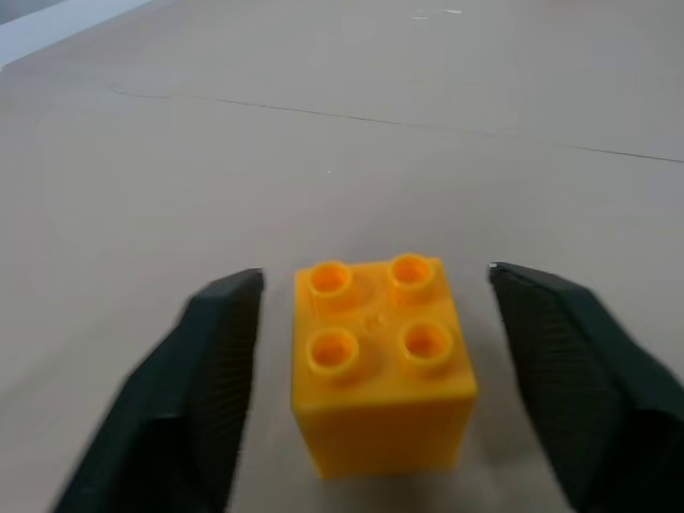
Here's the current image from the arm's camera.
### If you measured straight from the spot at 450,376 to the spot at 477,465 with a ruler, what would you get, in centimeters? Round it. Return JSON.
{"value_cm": 3}

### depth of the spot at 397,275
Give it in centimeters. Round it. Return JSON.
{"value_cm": 9}

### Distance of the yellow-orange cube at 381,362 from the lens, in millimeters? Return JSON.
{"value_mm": 76}

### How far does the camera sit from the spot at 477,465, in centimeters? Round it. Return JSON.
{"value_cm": 9}

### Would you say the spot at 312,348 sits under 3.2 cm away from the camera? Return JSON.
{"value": false}

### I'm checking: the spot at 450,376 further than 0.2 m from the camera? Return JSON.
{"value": false}

